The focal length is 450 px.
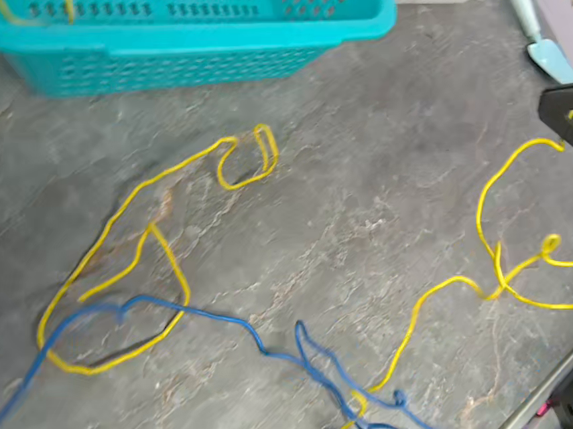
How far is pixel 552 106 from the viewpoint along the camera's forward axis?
0.779ft

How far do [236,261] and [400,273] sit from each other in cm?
14.1

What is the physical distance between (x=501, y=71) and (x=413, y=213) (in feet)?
0.831

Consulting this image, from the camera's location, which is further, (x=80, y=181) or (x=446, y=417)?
(x=446, y=417)

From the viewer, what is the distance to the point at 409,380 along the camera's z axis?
349 mm

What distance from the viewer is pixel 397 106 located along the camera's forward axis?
0.438m

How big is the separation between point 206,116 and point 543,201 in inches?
14.86

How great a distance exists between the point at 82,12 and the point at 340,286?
26.1 centimetres

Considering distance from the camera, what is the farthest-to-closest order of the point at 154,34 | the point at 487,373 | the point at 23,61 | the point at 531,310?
the point at 531,310, the point at 487,373, the point at 23,61, the point at 154,34

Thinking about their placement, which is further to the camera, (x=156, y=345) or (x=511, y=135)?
(x=511, y=135)

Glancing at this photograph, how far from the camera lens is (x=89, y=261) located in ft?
0.977

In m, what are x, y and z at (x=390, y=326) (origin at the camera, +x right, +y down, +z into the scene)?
(0.087, 0.085, 0.358)

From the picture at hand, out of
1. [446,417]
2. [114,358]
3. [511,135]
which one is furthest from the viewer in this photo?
[511,135]

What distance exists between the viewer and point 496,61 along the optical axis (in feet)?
1.729

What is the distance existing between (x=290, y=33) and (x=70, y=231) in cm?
17.5

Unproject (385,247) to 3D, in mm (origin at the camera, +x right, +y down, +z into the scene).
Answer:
(88, 26, 381)

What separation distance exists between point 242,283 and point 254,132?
0.374ft

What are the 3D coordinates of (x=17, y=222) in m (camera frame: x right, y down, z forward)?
(-0.153, 0.005, 0.291)

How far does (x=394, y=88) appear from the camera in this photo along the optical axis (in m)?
0.444

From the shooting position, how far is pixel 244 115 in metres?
0.370

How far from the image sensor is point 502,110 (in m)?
0.501

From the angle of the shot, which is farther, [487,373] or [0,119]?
[487,373]

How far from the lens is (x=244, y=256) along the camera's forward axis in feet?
1.092
